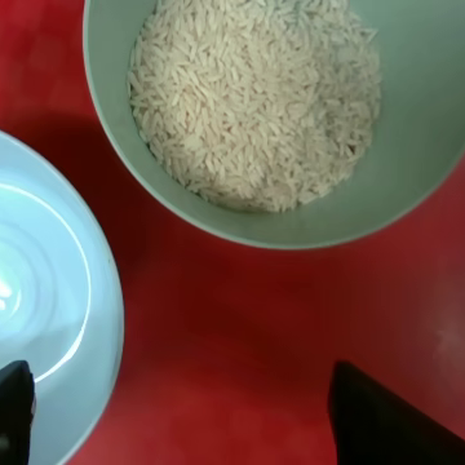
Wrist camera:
### Tell me the sideways offset of the red serving tray located at column 447, row 301 relative to the end effector. Roughly is fine. Tell me briefly.
112 mm right, roughly.

### distance gripper fingertips→the rice located at column 255, row 75? Roughly is fine. Tell me briefly.
Something like 109 mm.

### Does the TCP fall short of the red serving tray located at column 447, row 301 after 200 mm along its heading? Return a boolean.
false

